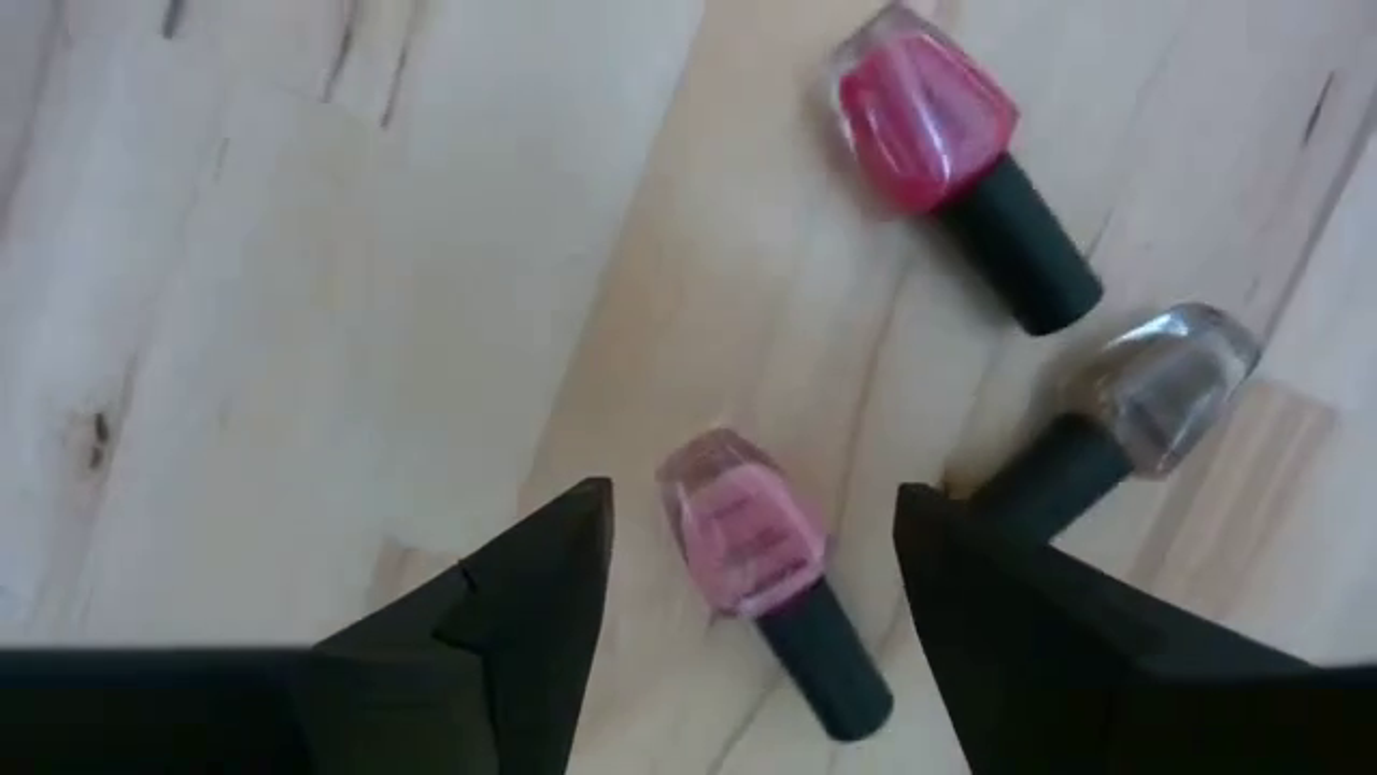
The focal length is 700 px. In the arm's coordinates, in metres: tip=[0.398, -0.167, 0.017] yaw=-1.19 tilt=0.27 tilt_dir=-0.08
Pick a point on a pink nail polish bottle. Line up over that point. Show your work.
Pink nail polish bottle: pixel (747, 530)
Spot straight below the gripper: (728, 474)
Error right in the picture ≈ 0.003 m
Error up in the picture ≈ -0.010 m
Picture right, in the arm's axes = (cos(yaw), sin(yaw)) = (cos(-1.19), sin(-1.19)) = (0.372, -0.928)
Picture up, in the arm's axes = (-sin(yaw), cos(yaw)) = (0.928, 0.372)
Move = error right * picture right + error up * picture up = 0.003 * (0.372, -0.928) + (-0.010) * (0.928, 0.372) = (-0.008, -0.007) m
Target = tip + move = (0.398, -0.167) + (-0.008, -0.007) = (0.390, -0.174) m
Distance to move = sqrt((-0.008)^2 + (-0.007)^2) = 0.011 m
Lined up to begin with (within 0.02 m)? 0.011 < 0.02, so yes
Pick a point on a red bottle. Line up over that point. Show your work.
Red bottle: pixel (926, 110)
Spot straight below the gripper: (728, 474)
Error right in the picture ≈ 0.032 m
Error up in the picture ≈ 0.065 m
Picture right, in the arm's axes = (cos(yaw), sin(yaw)) = (cos(-1.19), sin(-1.19)) = (0.372, -0.928)
Picture up, in the arm's axes = (-sin(yaw), cos(yaw)) = (0.928, 0.372)
Move = error right * picture right + error up * picture up = 0.032 * (0.372, -0.928) + 0.065 * (0.928, 0.372) = (0.072, -0.006) m
Target = tip + move = (0.398, -0.167) + (0.072, -0.006) = (0.470, -0.173) m
Distance to move = sqrt(0.072^2 + (-0.006)^2) = 0.072 m
Lined up to begin with (within 0.02 m)? 0.072 >= 0.02, so no
